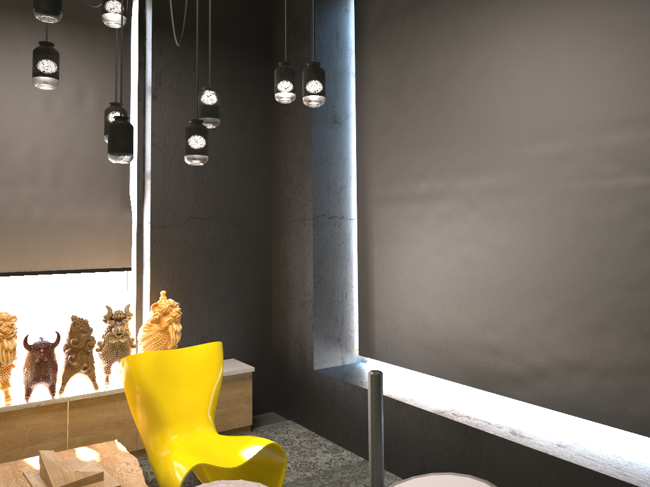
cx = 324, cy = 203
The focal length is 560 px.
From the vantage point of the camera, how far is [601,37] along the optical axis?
3.02 metres

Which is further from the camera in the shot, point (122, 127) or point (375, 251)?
point (375, 251)

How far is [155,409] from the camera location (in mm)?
3322

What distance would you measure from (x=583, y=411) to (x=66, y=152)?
3.98 meters

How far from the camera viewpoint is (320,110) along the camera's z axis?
4.66 metres

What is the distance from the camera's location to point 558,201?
3211mm

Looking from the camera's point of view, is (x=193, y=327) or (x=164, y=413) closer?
(x=164, y=413)

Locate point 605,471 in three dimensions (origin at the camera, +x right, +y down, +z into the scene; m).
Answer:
(1.27, 1.22, 2.55)

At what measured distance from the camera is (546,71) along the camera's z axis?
3295mm

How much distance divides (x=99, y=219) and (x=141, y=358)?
156cm

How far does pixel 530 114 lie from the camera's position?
3378mm

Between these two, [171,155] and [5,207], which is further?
[171,155]

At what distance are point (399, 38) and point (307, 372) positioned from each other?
109 inches

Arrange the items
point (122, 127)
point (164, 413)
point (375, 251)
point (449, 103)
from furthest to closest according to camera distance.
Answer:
point (375, 251) → point (449, 103) → point (164, 413) → point (122, 127)

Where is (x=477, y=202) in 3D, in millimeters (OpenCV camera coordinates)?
(1003, -2, 3705)

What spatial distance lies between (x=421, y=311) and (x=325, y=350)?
0.93 m

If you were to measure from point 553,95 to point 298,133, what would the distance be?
2178mm

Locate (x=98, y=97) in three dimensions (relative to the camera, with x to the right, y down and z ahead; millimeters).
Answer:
(-1830, -849, 4541)

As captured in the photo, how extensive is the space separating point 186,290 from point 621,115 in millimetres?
3405

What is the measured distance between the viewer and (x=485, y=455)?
3070 millimetres

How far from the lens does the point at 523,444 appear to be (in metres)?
2.88

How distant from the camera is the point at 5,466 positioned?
314 cm

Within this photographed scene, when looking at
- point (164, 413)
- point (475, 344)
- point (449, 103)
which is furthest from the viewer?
point (449, 103)
